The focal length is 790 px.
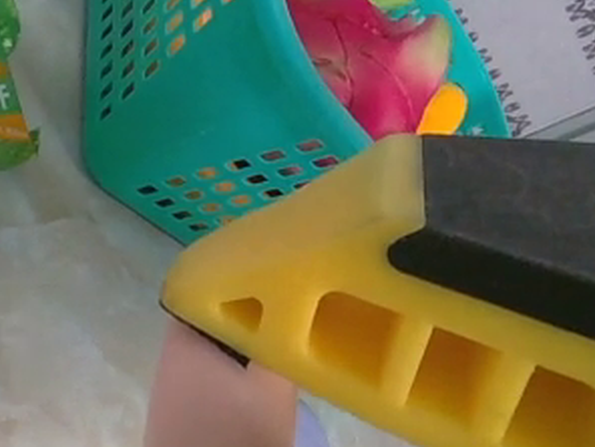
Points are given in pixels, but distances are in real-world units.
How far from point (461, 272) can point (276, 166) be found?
189 millimetres

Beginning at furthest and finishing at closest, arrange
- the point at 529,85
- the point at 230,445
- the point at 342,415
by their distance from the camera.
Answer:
1. the point at 529,85
2. the point at 342,415
3. the point at 230,445

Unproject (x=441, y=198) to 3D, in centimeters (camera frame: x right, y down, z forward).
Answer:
(1.6, -0.3, 9.1)

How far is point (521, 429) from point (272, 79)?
163 mm

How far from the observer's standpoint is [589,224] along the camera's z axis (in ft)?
0.289

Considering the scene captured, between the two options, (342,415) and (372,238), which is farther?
(342,415)

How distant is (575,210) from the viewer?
9.1cm

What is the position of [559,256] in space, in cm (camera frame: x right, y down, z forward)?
(2.5, 0.3, 8.1)

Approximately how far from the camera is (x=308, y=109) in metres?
0.225

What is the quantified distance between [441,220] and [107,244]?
0.730ft

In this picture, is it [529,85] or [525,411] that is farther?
[529,85]

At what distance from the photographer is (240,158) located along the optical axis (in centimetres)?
26.7

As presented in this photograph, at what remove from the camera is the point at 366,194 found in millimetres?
93

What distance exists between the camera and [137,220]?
1.030 feet

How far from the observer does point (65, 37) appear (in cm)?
31.9

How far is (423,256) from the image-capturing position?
85 mm

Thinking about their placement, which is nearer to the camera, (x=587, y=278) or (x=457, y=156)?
(x=587, y=278)

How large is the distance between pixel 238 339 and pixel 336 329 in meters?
0.012

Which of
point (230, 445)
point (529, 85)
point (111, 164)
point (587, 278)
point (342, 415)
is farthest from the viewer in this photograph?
point (529, 85)

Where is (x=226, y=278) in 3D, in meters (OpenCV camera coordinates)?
(-0.009, 0.007, 0.098)

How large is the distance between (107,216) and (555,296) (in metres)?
0.239

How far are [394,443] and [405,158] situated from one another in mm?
393

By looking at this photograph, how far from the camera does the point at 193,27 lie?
0.259 m
